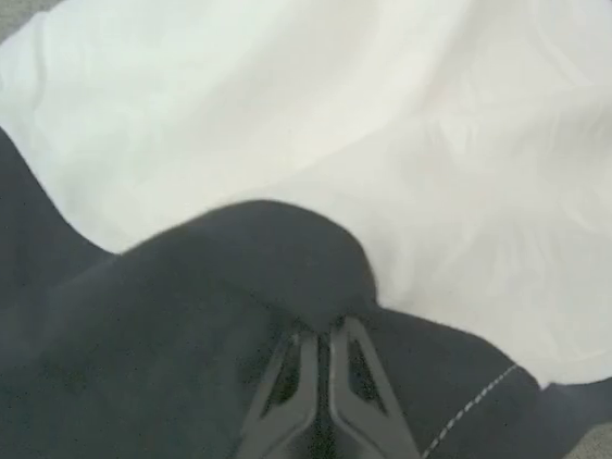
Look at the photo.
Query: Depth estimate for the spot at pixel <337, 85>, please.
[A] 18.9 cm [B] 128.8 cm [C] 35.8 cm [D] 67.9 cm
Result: [A] 18.9 cm
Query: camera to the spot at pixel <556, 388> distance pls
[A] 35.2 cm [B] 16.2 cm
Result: [B] 16.2 cm
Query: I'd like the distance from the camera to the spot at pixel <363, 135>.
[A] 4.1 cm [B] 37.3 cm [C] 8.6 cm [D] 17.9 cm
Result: [D] 17.9 cm
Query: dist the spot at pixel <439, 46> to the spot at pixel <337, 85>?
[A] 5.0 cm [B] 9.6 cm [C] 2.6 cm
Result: [A] 5.0 cm
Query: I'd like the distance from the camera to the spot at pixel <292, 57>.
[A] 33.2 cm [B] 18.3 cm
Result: [B] 18.3 cm
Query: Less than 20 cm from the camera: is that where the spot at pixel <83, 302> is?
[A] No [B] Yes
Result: [B] Yes
